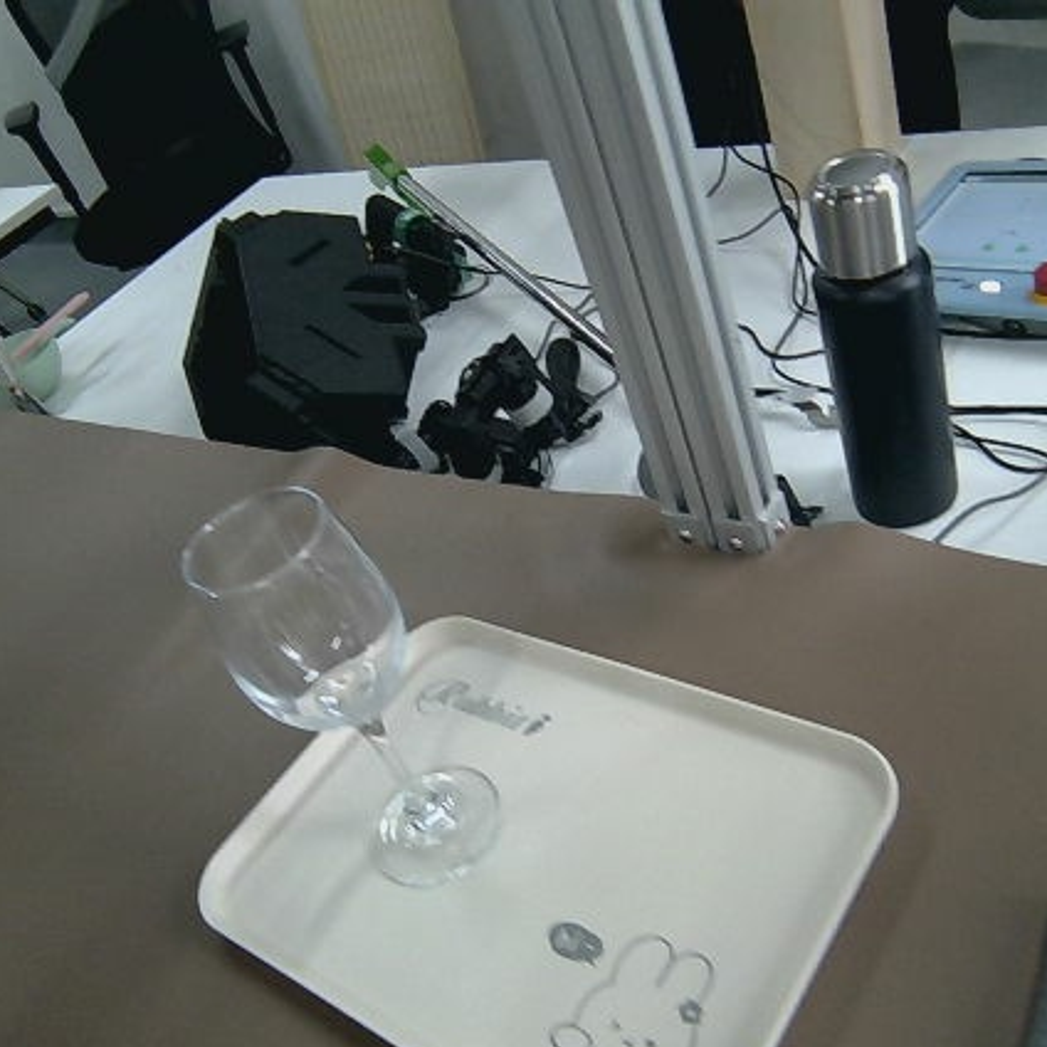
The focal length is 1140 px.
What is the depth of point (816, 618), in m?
0.597
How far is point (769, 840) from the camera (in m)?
0.512
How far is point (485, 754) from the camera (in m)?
0.602
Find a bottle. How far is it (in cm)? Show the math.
Location: (872, 277)
Edges: (826, 347), (940, 328)
Size in the image = √((940 − 826)² + (347 − 328)²) = 116 px
Real size ≈ 6.9 cm
Depth = focal length × real size / size in the image = 1140 × 6.9 / 116 = 67.8 cm
